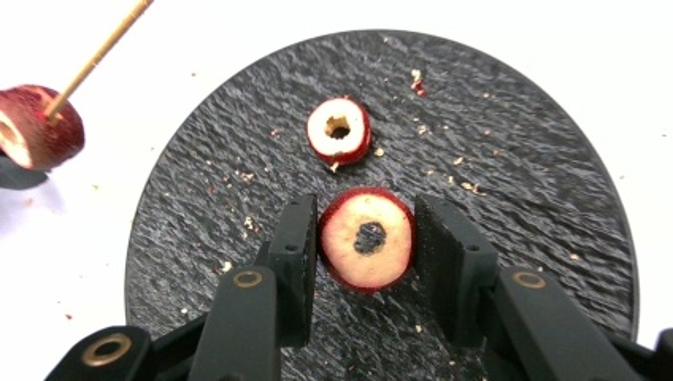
Operator: Give me the range from the camera to the black round plate at pixel <515, 159>.
A) 0.071m
B) 0.143m
C) 0.035m
D) 0.292m
Robot: B) 0.143m
Operator: Is the spot at pixel <313, 115> less than 0.25m out from the lens?
A) Yes
B) No
Robot: A) Yes
Operator: Give me the range from the camera to the spot at pixel <307, 130>.
A) 0.333m
B) 0.171m
C) 0.088m
Robot: B) 0.171m
